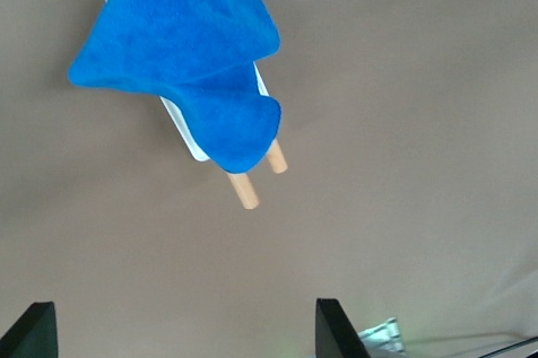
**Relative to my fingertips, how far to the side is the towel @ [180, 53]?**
left by 0.6 inches

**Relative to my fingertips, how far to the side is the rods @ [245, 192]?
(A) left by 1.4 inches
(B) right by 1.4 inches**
B

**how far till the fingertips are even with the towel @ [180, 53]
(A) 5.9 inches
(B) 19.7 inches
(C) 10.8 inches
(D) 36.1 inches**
A

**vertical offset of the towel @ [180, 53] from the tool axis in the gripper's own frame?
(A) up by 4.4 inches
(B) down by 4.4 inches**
A

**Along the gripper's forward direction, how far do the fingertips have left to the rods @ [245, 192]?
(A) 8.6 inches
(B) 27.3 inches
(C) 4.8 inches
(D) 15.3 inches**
A

